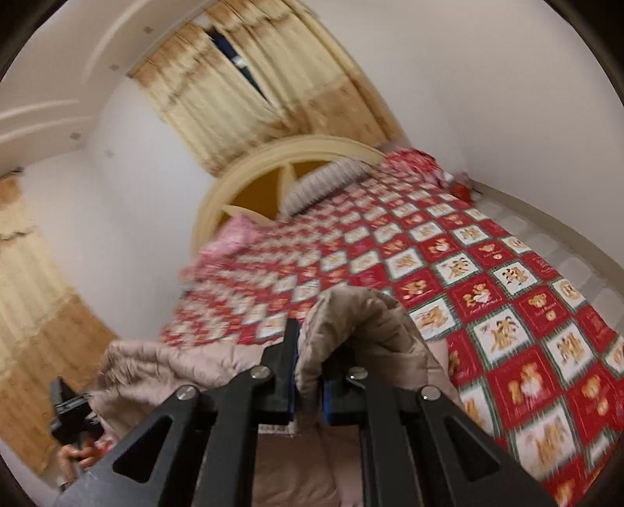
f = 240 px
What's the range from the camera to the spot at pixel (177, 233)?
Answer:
201.9 centimeters
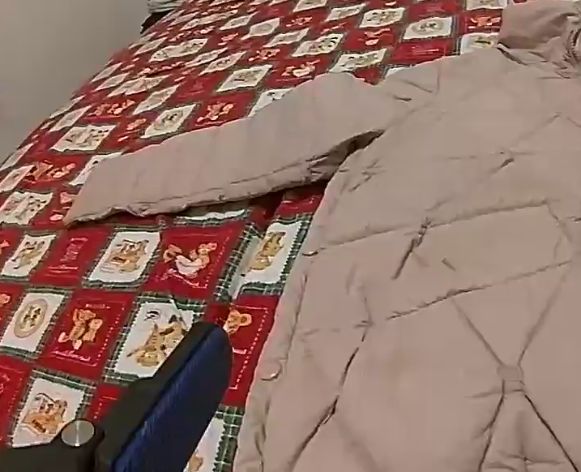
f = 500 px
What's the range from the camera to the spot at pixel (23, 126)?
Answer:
175.9 centimeters
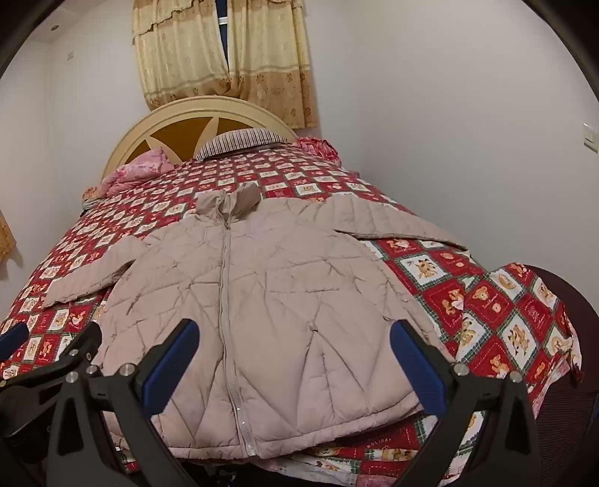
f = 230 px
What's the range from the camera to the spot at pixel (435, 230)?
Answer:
48.3 centimeters
